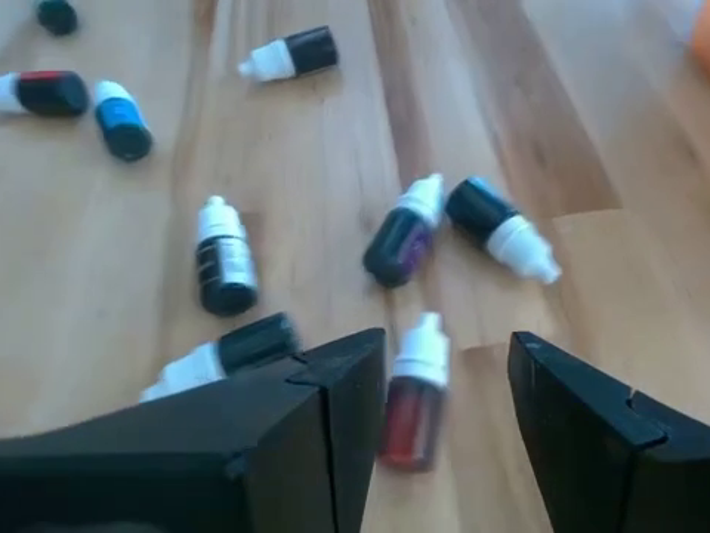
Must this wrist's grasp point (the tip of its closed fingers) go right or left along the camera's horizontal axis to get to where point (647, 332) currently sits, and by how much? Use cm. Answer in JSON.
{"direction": "right", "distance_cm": 7.7}

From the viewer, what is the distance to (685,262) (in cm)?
16.6

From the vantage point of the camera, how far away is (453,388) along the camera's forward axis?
0.152 m

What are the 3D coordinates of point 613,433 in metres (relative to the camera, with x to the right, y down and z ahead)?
(0.034, 0.022, 0.059)

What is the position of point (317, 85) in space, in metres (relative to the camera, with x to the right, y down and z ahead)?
(-0.018, -0.091, 0.245)

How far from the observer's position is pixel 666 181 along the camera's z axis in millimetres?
187

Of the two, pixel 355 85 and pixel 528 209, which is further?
pixel 355 85

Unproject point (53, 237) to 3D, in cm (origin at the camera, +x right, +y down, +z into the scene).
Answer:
(-12.1, -1.2, 20.8)

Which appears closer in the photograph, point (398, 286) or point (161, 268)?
point (398, 286)

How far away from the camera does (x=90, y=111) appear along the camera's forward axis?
0.251 m

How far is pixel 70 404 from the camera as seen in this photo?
0.549 feet

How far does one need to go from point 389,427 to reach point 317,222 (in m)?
0.092

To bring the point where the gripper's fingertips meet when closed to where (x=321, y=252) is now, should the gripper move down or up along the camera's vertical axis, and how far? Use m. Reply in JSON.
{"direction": "up", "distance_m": 0.025}

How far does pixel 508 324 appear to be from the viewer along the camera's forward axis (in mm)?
162

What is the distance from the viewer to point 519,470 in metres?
0.137

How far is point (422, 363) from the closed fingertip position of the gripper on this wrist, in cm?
3.5

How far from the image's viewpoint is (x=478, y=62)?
24.2 cm

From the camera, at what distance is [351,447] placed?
0.072 meters

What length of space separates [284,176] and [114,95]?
0.288 feet

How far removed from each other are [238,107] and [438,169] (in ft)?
0.346

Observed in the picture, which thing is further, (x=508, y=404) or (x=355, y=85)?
(x=355, y=85)

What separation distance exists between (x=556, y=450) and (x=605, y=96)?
20.1 centimetres

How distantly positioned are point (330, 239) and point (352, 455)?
12.4 cm

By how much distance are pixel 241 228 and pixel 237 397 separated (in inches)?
5.08

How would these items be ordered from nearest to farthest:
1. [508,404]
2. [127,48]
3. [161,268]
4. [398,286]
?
[508,404]
[398,286]
[161,268]
[127,48]

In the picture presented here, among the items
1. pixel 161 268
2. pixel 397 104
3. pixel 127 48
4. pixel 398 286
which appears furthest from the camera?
pixel 127 48

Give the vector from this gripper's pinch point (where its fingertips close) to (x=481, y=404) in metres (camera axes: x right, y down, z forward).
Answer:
(0.017, 0.025, 0.041)
